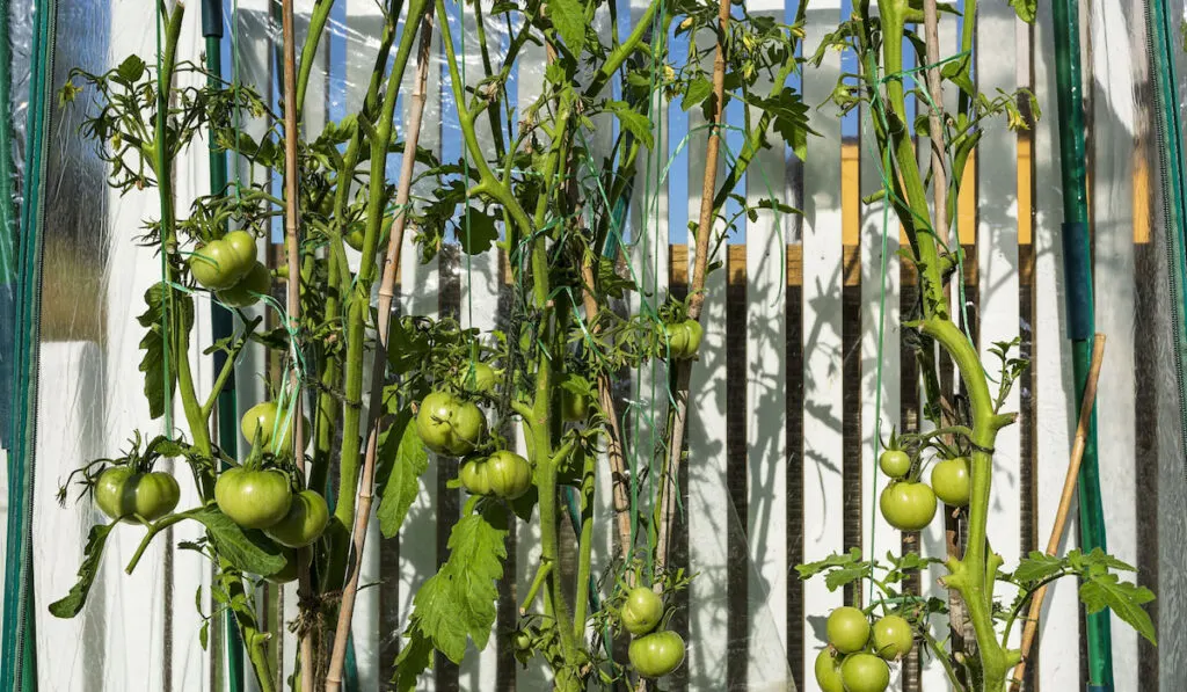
The span of the green leaf located at (464, 585) along its longest direction is 0.16 meters.
The distance separating the green leaf located at (464, 585) and the green string located at (886, 223) is roughly 0.48 meters.
In real life, the green tomato located at (136, 494) is about 0.07 meters long.
The real width of the bamboo stake located at (610, 434) is roughly 0.01 meters.
The green string located at (886, 223) is at a depth of 1.45 meters.
The physical width of the tomato cluster located at (917, 493) comes out to 0.08 meters.
